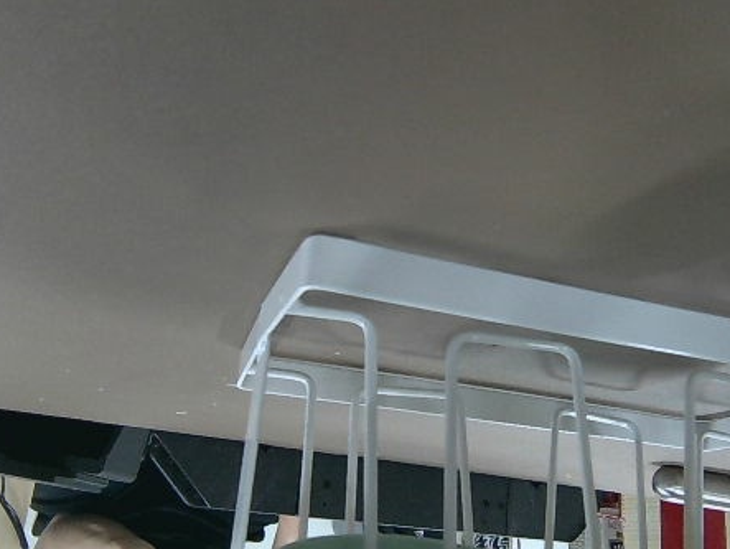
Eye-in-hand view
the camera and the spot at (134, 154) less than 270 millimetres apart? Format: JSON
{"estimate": true}
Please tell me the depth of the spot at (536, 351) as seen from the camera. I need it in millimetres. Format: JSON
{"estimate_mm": 271}
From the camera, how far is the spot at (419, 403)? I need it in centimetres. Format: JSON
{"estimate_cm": 32.2}
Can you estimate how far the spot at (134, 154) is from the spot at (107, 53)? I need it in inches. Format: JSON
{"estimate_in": 1.3}
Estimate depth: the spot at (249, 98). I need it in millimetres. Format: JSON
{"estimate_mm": 141}
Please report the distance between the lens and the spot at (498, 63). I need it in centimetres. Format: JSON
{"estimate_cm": 12.4}
